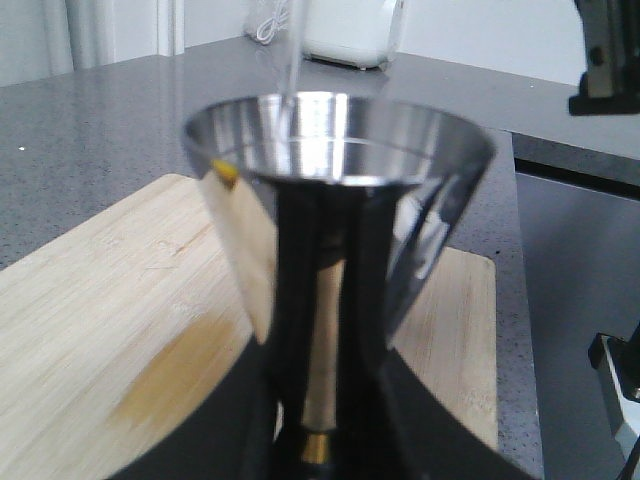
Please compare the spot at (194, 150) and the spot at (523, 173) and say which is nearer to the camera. Looks like the spot at (194, 150).
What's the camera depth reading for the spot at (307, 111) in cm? 11.8cm from the camera.
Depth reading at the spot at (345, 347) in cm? I'd estimate 7.6cm.
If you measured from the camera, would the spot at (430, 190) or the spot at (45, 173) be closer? The spot at (430, 190) is the nearer one.
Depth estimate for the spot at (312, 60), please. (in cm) About 103.3cm.
